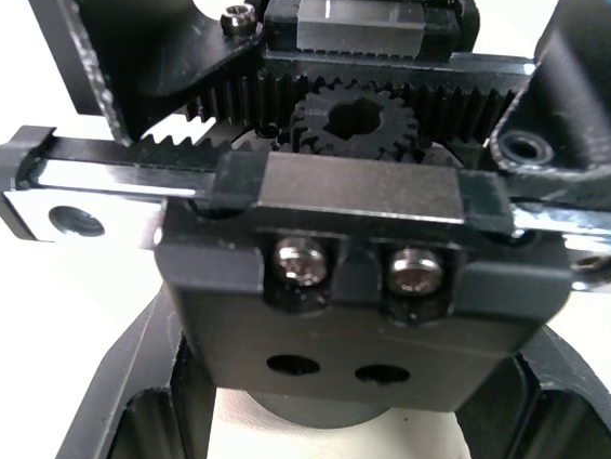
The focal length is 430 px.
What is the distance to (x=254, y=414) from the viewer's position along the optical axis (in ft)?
0.31

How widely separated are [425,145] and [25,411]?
0.10 m

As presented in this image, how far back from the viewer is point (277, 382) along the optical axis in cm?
6.3

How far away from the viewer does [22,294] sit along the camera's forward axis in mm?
111

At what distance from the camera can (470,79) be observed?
6.9cm

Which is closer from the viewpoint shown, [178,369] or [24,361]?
[178,369]

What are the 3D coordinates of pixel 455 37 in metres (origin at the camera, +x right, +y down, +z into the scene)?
(0.023, -0.030, 0.068)

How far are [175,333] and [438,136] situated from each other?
53 millimetres

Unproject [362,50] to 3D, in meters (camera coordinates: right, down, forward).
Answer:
(0.009, -0.029, 0.070)

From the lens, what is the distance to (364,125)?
63 millimetres

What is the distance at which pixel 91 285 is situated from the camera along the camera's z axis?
113mm

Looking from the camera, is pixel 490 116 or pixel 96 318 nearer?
pixel 490 116

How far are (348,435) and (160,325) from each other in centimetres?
5.1

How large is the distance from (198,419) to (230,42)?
0.06 metres

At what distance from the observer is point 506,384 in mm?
68

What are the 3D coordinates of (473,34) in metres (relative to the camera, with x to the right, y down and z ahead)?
(0.028, -0.033, 0.072)

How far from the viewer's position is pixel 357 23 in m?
0.07

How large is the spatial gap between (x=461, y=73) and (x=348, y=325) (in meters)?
0.04

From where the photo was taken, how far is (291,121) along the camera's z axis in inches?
2.40

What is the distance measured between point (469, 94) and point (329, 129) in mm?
25
